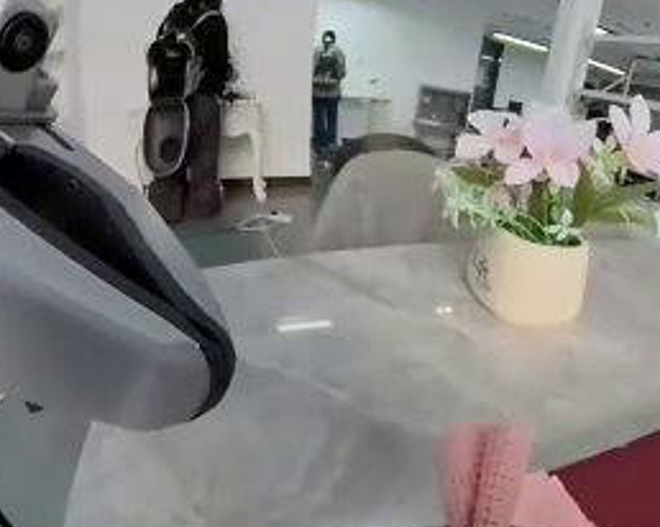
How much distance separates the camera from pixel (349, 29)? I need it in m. 4.79 m
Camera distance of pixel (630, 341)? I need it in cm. 28 cm
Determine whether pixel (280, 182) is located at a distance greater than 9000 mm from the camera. No
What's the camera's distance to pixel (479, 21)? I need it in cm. 458 cm
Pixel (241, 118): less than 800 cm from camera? Yes
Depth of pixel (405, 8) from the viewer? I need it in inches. 184 in
